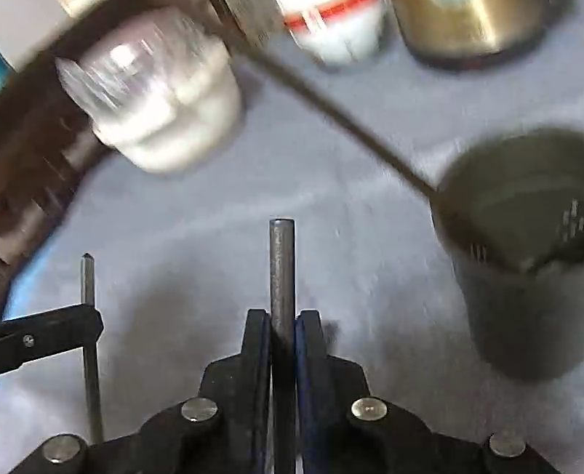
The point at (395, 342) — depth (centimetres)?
Approx. 23.9 cm.
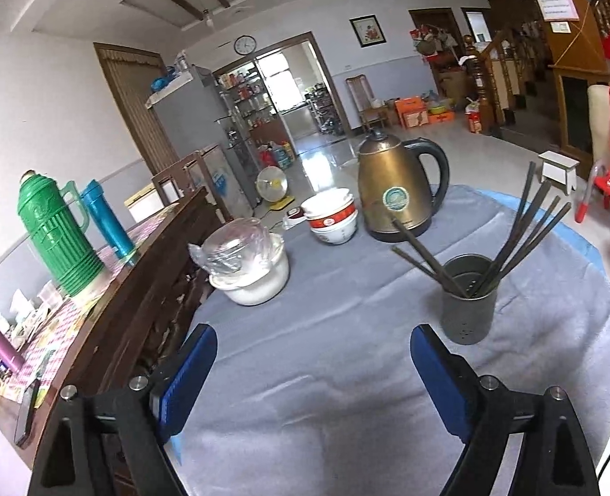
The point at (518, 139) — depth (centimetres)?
Approx. 194.3 cm.
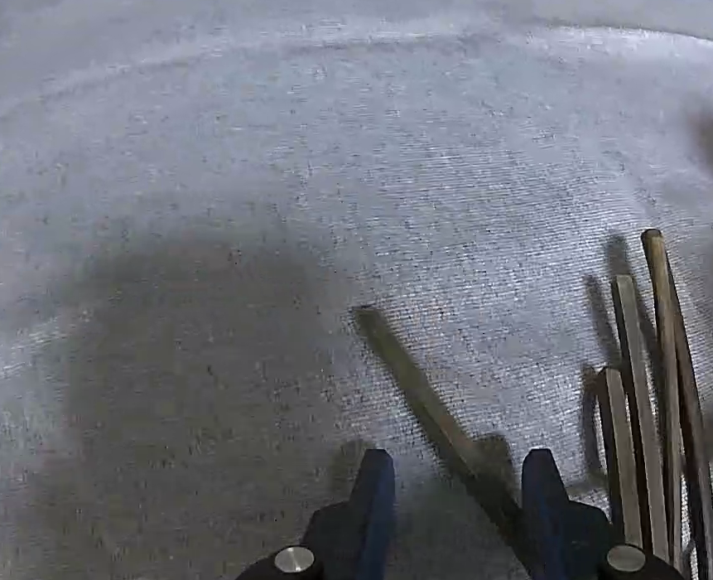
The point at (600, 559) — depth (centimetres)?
Approx. 6.9 cm.
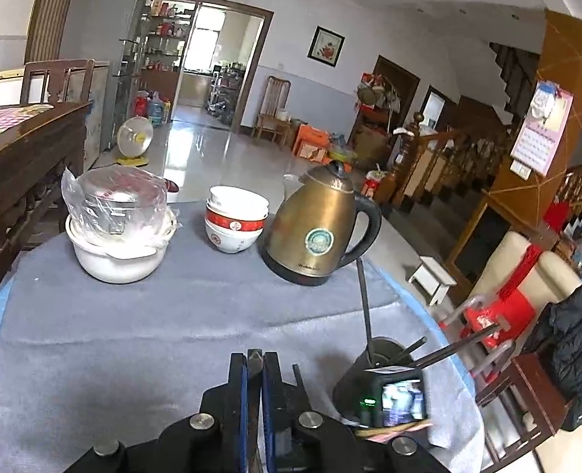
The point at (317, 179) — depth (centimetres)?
Approx. 53.0 cm.
